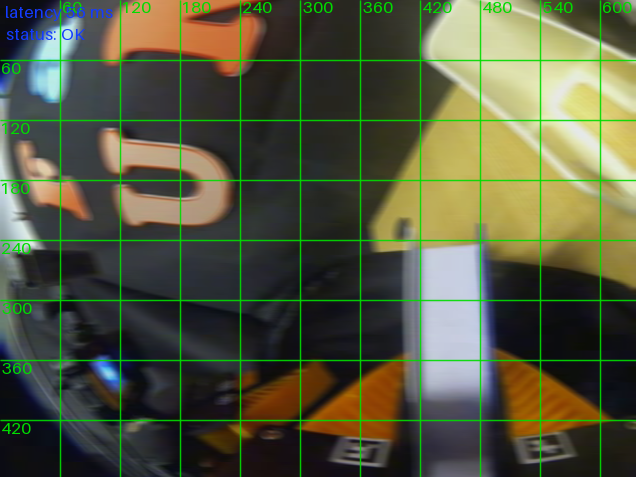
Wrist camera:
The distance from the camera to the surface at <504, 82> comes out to 10.6 inches.
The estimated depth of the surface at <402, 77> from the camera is 19.9 inches.
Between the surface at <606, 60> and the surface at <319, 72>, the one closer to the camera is the surface at <606, 60>.
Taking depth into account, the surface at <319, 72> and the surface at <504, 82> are 12.9 inches apart.
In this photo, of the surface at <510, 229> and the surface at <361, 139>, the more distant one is the surface at <361, 139>.
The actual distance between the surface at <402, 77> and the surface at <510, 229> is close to 14.7 inches.
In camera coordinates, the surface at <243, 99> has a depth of 20.7 inches.
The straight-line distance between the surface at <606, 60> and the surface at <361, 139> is 19.0 inches.
